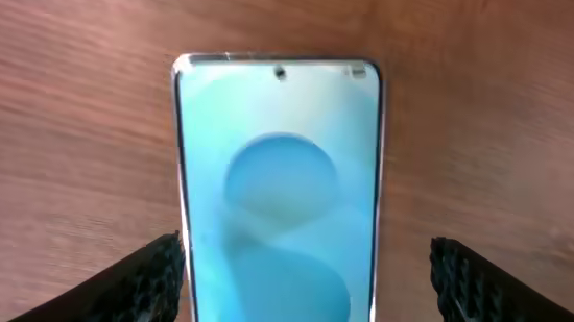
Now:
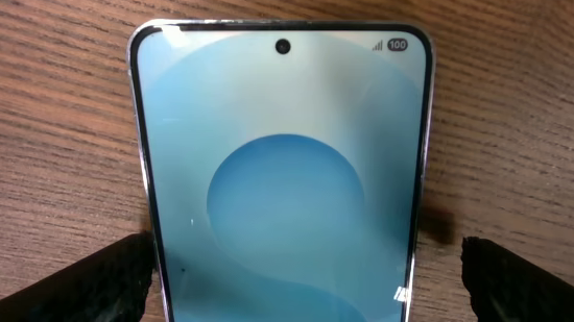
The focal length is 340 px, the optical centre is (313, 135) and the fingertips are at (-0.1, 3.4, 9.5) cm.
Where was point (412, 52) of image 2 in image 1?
[370, 77]
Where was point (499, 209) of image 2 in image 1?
[445, 194]
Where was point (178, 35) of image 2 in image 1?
[207, 67]
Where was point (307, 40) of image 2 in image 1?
[298, 67]
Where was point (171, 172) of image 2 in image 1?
[199, 161]
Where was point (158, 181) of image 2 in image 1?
[188, 171]
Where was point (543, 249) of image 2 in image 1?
[480, 226]
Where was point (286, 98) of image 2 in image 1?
[283, 108]
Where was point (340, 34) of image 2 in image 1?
[320, 65]
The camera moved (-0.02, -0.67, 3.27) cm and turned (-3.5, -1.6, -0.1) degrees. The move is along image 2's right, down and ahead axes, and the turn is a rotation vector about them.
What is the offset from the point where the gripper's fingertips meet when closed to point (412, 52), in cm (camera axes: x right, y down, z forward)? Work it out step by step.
Match in image 1: (370, 77)
Lens distortion: small
Without the rotation = (370, 77) rotated by (3.5, 1.6, 0.1) degrees = (381, 55)
Disparity in x = 381 - 412 = -31 px
Pixels from centre = 381 - 313 = 68 px
Depth = (focal length * move right - pixels from centre * move ahead) / disparity = (340 * (-0.02) - 68 * 3.27) / (-31) = (-6.8 - 222.36) / (-31) = -229.16 / (-31) = 7.4 cm
Right of the camera = (x - centre x) * depth / focal length = (412 - 313) * 7.4 / 340 = 2.2 cm
Down from the camera = (y - centre y) * depth / focal length = (52 - 135) * 7.4 / 340 = -1.8 cm
Offset = (right, down, depth) - fingertips = (2.2, -1.8, 7.4) - (-0.1, 3.4, 9.5) = (2.3, -5.2, -2.1) cm
Between the fingers? no
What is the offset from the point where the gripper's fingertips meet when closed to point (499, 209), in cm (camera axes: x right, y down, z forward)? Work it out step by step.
Match in image 1: (445, 194)
Lens distortion: small
Without the rotation = (445, 194) rotated by (3.5, 1.6, 0.1) degrees = (455, 174)
Disparity in x = 455 - 499 = -44 px
Pixels from centre = 455 - 313 = 142 px
Depth = (focal length * move right - pixels from centre * move ahead) / disparity = (340 * (-0.02) - 142 * 3.27) / (-44) = (-6.8 - 464.34) / (-44) = -471.14 / (-44) = 10.7 cm
Right of the camera = (x - centre x) * depth / focal length = (499 - 313) * 10.7 / 340 = 5.9 cm
Down from the camera = (y - centre y) * depth / focal length = (209 - 135) * 10.7 / 340 = 2.3 cm
Offset = (right, down, depth) - fingertips = (5.9, 2.3, 10.7) - (-0.1, 3.4, 9.5) = (6.0, -1.1, 1.2) cm
Between the fingers? no
